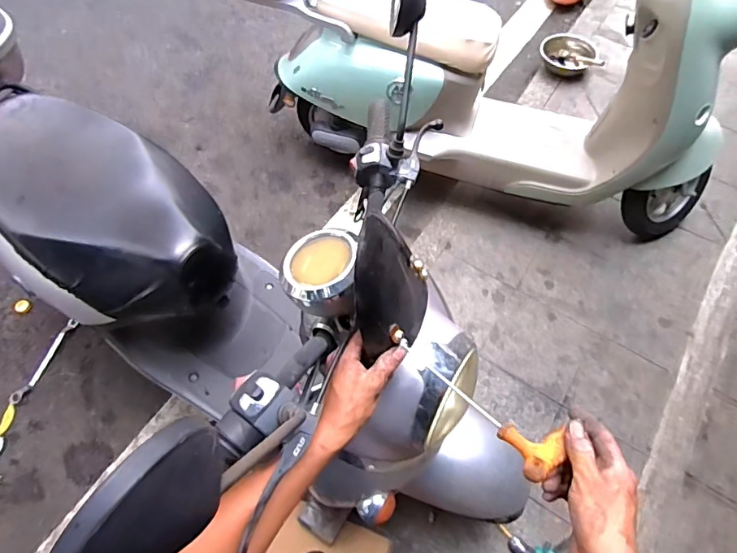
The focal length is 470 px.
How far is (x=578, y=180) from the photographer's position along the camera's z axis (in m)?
1.568

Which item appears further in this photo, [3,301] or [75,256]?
[3,301]

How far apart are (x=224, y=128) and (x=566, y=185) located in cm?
139.1

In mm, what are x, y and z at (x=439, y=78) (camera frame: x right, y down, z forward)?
(220, -617, 1459)

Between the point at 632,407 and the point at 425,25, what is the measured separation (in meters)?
1.337

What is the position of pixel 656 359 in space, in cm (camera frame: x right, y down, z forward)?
(94.5, 27.1, 156.8)

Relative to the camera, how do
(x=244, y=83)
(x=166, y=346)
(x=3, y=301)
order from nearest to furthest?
(x=166, y=346) < (x=3, y=301) < (x=244, y=83)

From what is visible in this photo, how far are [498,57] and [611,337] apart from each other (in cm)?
141.9

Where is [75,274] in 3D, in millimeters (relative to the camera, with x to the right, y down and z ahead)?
(-580, -5, 933)

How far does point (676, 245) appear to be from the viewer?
1.757 m

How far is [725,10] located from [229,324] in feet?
4.816

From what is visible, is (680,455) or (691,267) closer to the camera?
(680,455)

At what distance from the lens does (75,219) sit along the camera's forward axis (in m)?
0.920

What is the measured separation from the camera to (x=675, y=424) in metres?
1.456

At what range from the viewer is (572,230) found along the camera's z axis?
175.4cm

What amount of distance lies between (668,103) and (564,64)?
39.07 inches

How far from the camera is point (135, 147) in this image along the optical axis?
3.179 ft

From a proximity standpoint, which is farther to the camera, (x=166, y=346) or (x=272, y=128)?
(x=272, y=128)

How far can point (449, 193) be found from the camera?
75.22 inches

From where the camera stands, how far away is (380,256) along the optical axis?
0.547 meters

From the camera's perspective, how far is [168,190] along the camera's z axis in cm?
95.6

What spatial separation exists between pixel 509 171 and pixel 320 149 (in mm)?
812

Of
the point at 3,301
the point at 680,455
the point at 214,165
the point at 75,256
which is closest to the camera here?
the point at 75,256
